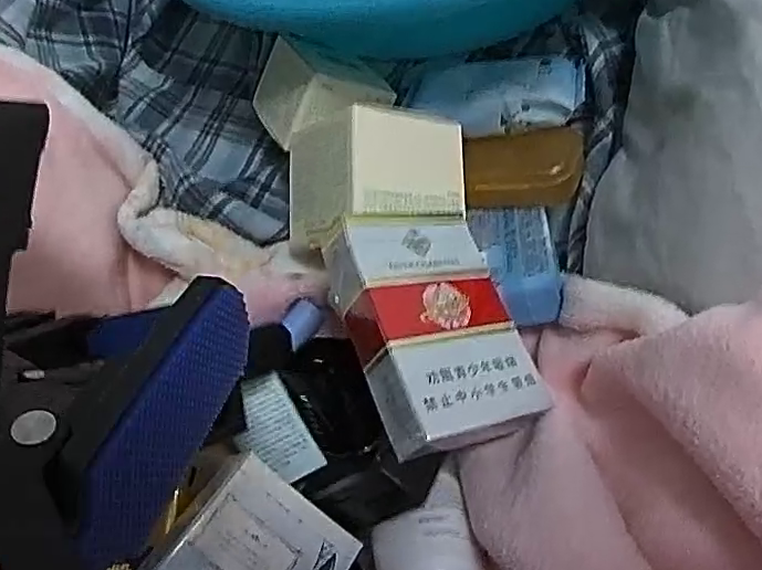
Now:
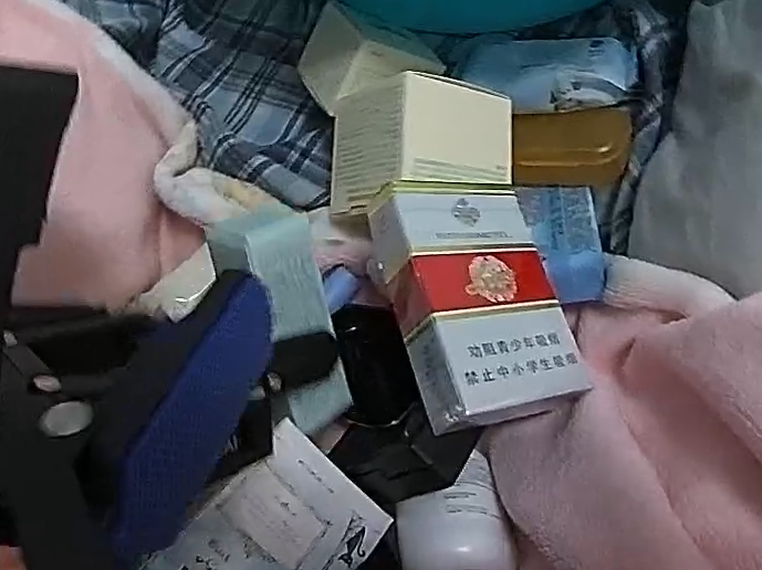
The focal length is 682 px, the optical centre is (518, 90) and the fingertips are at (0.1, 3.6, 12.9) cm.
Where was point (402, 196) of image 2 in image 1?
[353, 229]
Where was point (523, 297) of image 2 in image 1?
[478, 322]
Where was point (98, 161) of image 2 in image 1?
[65, 203]
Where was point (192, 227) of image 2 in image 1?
[158, 266]
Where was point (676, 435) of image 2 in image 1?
[631, 454]
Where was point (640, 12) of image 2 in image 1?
[588, 29]
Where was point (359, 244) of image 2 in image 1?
[319, 276]
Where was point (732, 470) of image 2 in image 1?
[685, 488]
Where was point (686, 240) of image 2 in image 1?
[637, 258]
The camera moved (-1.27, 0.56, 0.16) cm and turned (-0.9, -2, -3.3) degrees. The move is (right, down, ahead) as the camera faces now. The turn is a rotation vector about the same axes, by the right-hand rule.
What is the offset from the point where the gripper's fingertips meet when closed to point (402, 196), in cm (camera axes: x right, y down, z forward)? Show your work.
In image 1: (353, 229)
Lens distortion: too large to triangulate
Depth ≈ 23.2 cm
Right of the camera = (x - centre x) × depth / focal length = (402 - 518) × 23.2 / 682 = -3.9 cm
Down from the camera = (y - centre y) × depth / focal length = (196 - 90) × 23.2 / 682 = 3.6 cm
Offset = (right, down, depth) - fingertips = (-3.9, 3.6, 23.2) - (0.1, 3.6, 12.9) = (-4.0, 0.0, 10.3) cm
Would the fingertips close on that exact spot? no
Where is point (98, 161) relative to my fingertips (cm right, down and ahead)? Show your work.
In image 1: (65, 203)
Lens distortion: too large to triangulate
Depth ≈ 27.1 cm
Right of the camera ≈ -19.4 cm
Down from the camera ≈ 3.3 cm
Offset = (right, down, depth) - fingertips = (-19.4, 3.3, 27.1) - (0.1, 3.6, 12.9) = (-19.5, -0.3, 14.2) cm
Would the fingertips close on that exact spot? no
